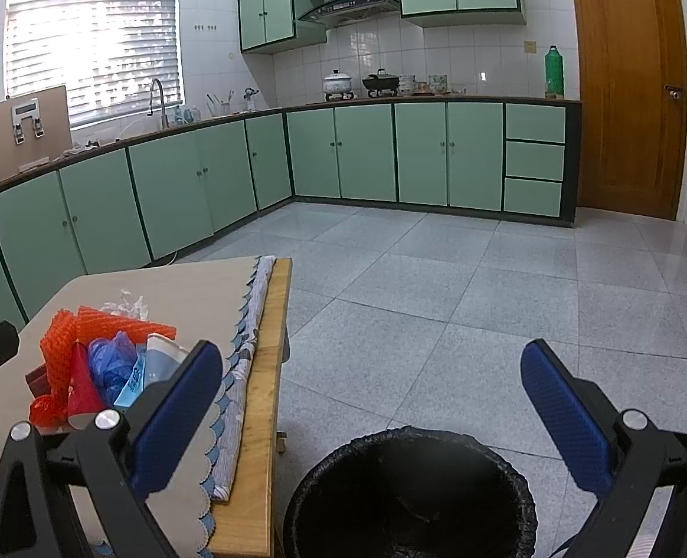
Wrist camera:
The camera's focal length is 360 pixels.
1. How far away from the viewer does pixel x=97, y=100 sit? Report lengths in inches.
Roughly 69.1 in.
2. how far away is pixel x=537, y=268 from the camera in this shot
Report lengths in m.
Roughly 1.507 m.
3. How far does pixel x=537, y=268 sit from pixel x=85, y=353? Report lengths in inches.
Roughly 66.1 in.
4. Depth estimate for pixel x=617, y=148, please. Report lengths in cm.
Roughly 183.7 cm.
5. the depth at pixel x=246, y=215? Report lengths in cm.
Roughly 249.6 cm.
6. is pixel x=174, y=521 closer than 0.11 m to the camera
No.
